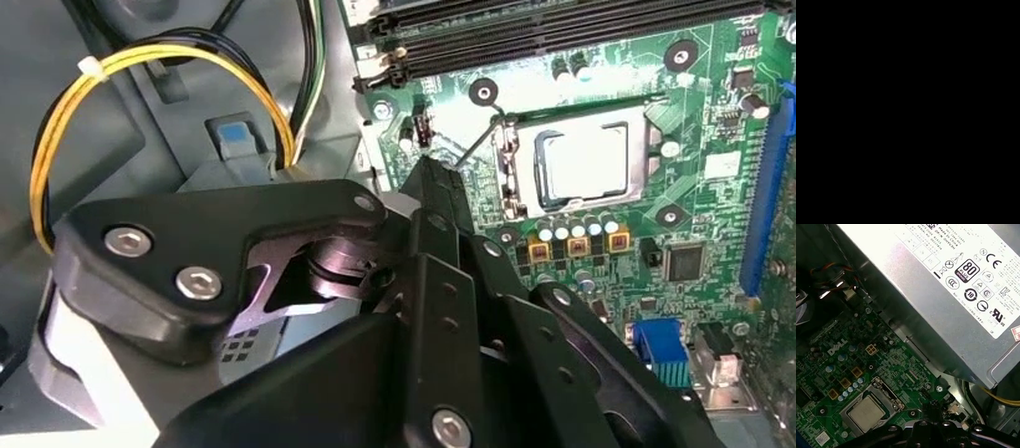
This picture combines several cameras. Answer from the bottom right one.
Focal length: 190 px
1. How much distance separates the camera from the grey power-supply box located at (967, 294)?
3.7 inches
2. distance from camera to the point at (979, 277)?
3.7 inches
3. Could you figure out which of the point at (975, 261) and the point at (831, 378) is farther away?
The point at (831, 378)
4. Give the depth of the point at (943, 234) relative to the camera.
3.9 inches
